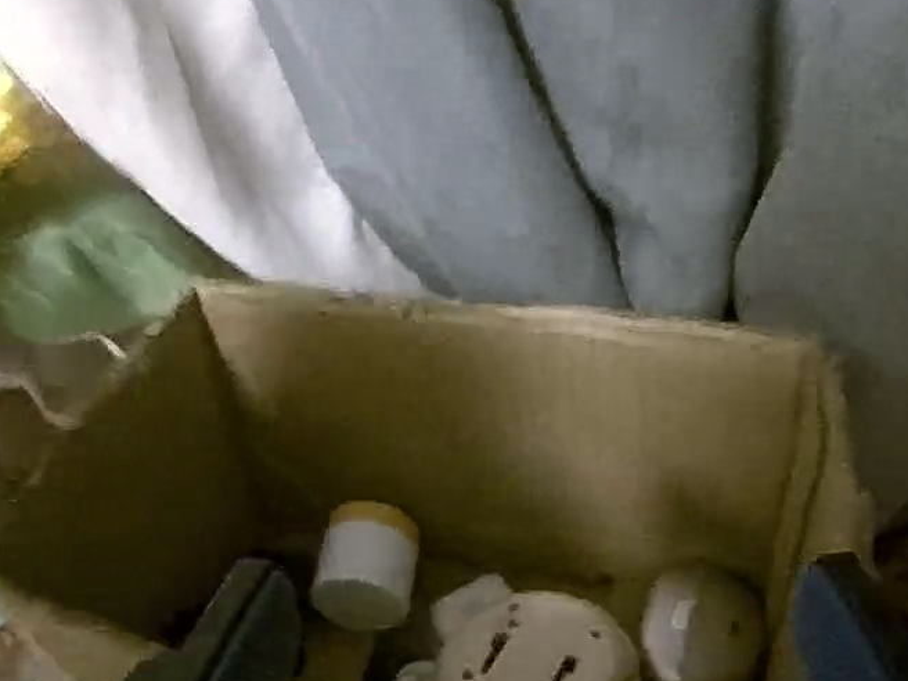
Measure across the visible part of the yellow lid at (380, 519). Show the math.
True size: about 3.5 cm
Opposite edges: (335, 509), (417, 528)
Size in the image = sqrt((417 - 335)^2 + (528 - 509)^2) = 84 px
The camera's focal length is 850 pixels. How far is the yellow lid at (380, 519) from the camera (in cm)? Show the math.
Depth = focal length * true size / size in the image = 850 * 3.5 / 84 = 35.4 cm
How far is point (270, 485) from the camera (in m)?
0.357
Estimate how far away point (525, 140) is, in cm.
26.1
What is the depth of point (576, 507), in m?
0.326
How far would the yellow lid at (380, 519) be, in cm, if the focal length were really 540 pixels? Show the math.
Depth = focal length * true size / size in the image = 540 * 3.5 / 84 = 22.5 cm
